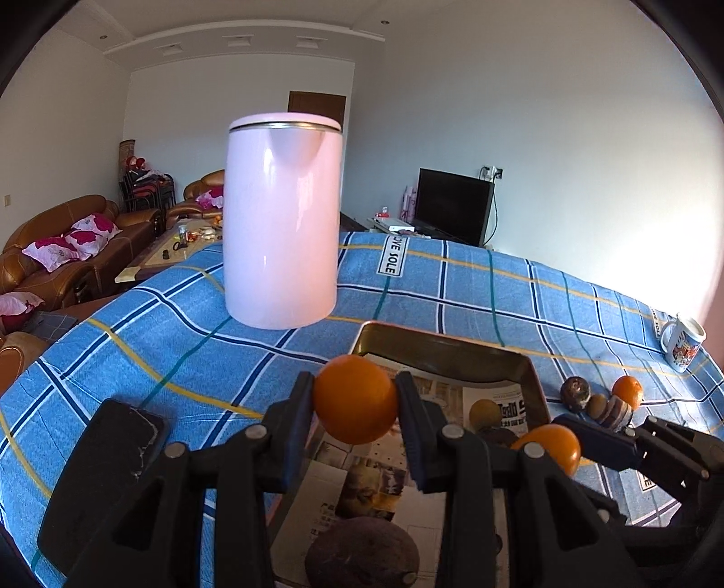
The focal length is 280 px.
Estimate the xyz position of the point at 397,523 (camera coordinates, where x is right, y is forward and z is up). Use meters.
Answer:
(0.024, 0.122, -0.122)

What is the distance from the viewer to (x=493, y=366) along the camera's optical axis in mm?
213

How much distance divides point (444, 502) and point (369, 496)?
60mm

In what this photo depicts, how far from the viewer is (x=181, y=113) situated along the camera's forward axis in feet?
8.450

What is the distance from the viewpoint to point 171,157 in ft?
9.351

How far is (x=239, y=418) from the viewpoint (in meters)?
0.175

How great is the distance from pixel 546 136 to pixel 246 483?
70.28 inches

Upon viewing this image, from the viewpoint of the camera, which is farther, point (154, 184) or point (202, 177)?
point (202, 177)

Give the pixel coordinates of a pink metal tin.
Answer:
(445, 350)

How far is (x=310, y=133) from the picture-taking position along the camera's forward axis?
201 mm

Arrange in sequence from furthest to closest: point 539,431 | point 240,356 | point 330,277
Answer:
point 330,277
point 240,356
point 539,431

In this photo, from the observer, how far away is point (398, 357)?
240 millimetres

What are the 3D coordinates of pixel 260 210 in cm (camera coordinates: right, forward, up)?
(-8.5, 22.8, 9.0)

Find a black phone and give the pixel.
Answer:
(102, 470)

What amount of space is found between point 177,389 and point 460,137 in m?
2.227

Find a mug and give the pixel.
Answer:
(683, 339)

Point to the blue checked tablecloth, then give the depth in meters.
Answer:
[497,289], 0.374 meters

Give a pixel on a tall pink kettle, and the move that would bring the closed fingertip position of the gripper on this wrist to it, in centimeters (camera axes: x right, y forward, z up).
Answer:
(283,221), offset (-6.5, 10.7, 11.5)

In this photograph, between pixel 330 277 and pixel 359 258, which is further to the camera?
pixel 359 258

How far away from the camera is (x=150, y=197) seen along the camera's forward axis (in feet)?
8.540

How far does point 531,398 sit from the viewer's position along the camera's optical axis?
17.6cm

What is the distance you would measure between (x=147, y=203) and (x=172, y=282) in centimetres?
361.8
